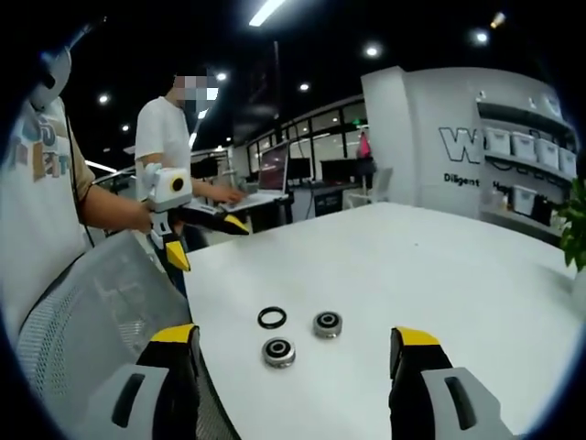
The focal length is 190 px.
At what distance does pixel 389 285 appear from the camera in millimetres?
337

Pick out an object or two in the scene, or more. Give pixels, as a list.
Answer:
- ring [270,316]

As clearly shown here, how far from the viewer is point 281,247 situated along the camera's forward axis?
571mm

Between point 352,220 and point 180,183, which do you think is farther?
point 352,220

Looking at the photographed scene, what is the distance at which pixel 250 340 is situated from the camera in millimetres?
242

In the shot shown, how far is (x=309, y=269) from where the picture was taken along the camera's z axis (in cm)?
43.5

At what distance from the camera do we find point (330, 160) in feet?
10.285

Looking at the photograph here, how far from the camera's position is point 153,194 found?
0.782 feet

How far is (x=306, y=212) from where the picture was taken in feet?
7.340

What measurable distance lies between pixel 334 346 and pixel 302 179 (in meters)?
2.740

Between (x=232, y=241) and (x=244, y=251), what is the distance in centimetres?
11.5

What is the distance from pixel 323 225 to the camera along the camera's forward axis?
0.753 m

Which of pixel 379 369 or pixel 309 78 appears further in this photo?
pixel 309 78

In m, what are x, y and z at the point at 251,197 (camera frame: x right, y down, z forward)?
(-0.213, -0.170, 0.912)

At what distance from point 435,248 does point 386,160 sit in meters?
1.963

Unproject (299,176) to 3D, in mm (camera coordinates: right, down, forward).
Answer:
(67, -814, 2726)

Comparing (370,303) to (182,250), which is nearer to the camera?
(182,250)

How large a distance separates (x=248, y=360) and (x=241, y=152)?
15.476ft
